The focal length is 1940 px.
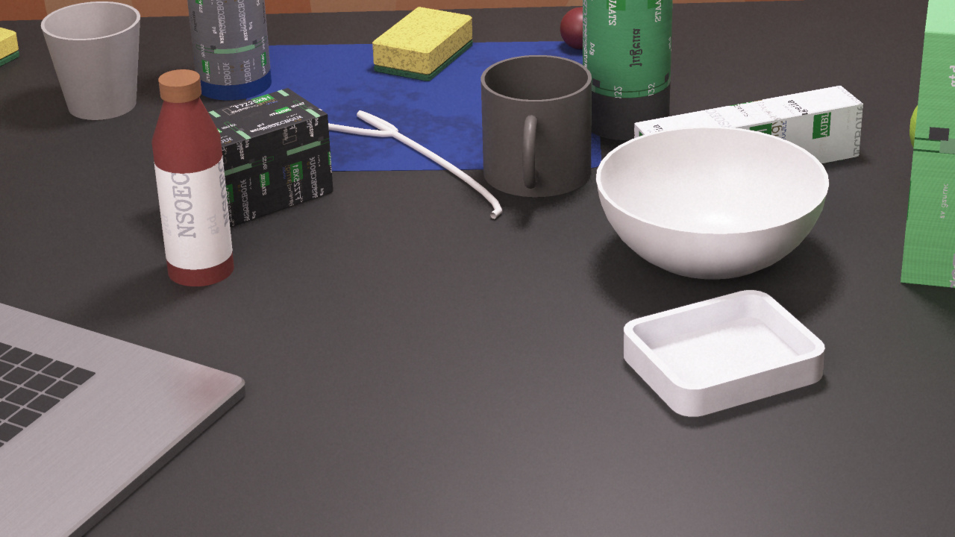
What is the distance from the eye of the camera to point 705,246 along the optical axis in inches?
55.01

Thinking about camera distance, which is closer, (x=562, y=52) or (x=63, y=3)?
(x=562, y=52)

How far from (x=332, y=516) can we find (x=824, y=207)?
1.764ft

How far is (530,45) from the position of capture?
1.85 m

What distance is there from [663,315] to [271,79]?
0.56 meters

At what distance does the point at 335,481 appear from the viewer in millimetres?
1256

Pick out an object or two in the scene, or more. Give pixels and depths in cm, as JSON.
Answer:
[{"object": "bottle", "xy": [191, 184], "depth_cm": 143.1}, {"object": "sponge", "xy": [422, 44], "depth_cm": 178.0}]

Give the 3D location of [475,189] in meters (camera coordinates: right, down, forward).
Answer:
(-0.002, -0.065, 1.593)

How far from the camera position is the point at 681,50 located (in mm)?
1829

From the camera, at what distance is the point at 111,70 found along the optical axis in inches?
67.13

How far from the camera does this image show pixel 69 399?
1.32 meters

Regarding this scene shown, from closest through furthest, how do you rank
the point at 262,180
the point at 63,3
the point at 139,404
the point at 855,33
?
the point at 139,404, the point at 262,180, the point at 855,33, the point at 63,3

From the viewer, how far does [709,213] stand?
5.038 ft

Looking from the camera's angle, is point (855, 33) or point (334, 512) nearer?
point (334, 512)

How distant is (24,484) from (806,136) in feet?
2.33

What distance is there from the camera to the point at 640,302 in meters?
1.44

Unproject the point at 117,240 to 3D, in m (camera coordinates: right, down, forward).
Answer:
(-0.286, -0.022, 1.540)

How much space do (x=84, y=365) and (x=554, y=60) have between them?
48.7 centimetres
